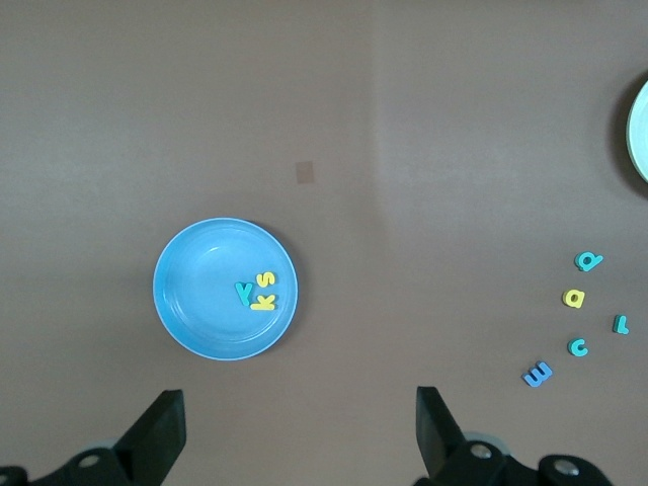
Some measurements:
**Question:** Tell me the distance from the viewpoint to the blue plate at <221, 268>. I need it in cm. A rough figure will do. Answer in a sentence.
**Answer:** The z-distance from the camera to the blue plate at <221, 268> is 55 centimetres.

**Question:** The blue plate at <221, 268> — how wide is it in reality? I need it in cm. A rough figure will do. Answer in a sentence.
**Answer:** The estimated width of the blue plate at <221, 268> is 20 centimetres.

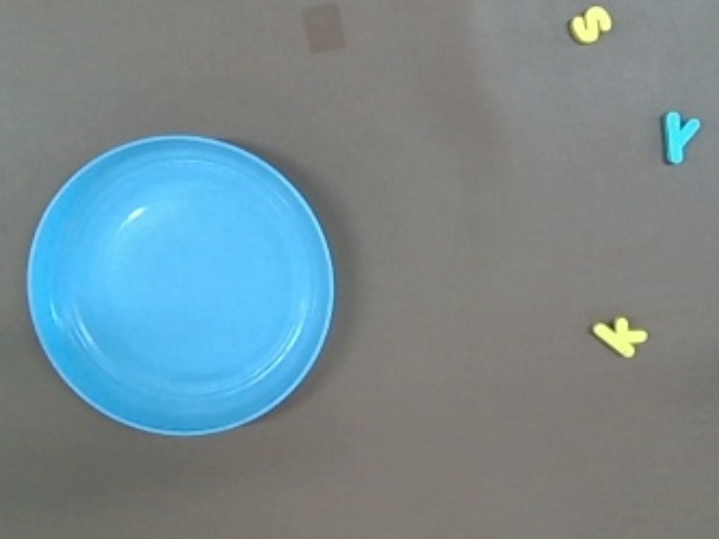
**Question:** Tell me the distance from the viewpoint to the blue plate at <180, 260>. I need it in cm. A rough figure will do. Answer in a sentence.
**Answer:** The z-distance from the camera to the blue plate at <180, 260> is 57 centimetres.

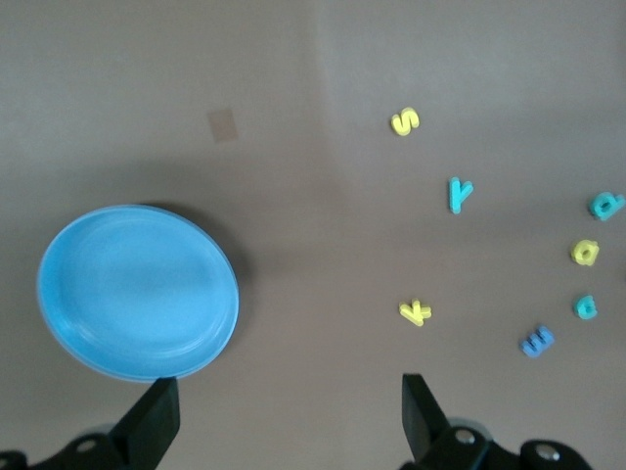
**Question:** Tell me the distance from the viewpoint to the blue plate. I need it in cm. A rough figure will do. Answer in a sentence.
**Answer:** The z-distance from the camera to the blue plate is 41 centimetres.

